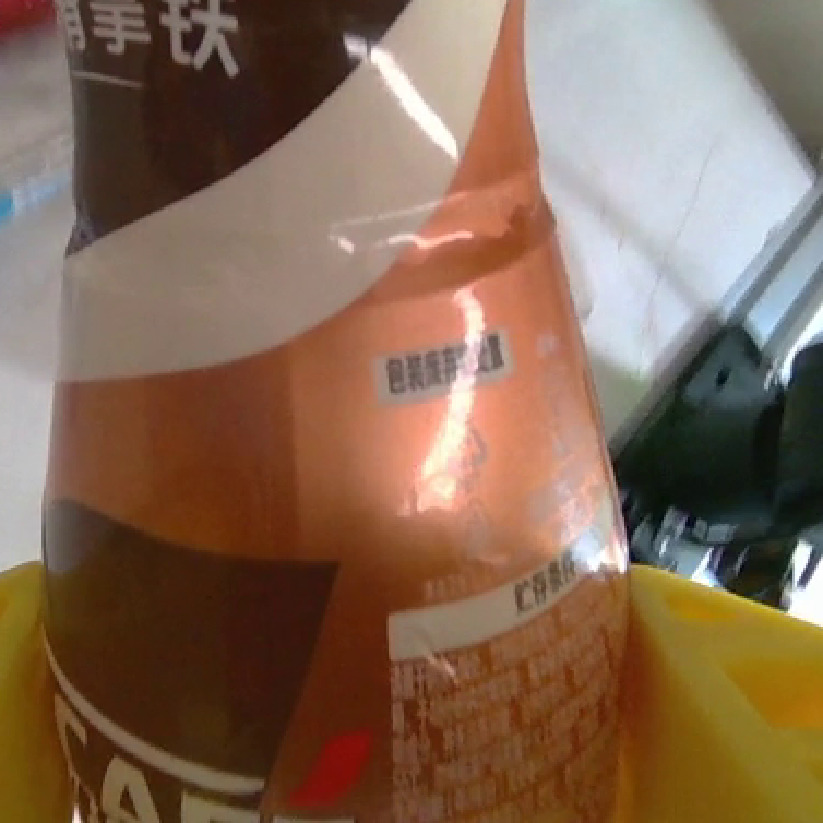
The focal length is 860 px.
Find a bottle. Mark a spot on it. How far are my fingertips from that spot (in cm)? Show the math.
Where the fingertips would meet: pixel (340, 617), depth ≈ 9.4 cm
Bottle: pixel (337, 549), depth ≈ 6.5 cm
Forward = object depth - fingertip depth = 6.5 - 9.4 = -2.9 cm
Right of the fingertips ≈ -0.1 cm
Down from the fingertips ≈ -1.6 cm
Straight-line distance = √(forward² + right² + down²) = √((-2.9)² + (-0.1)² + (-1.6)²) = 3.3 cm
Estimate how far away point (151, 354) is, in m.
0.068
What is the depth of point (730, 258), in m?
0.520
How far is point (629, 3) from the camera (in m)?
0.530
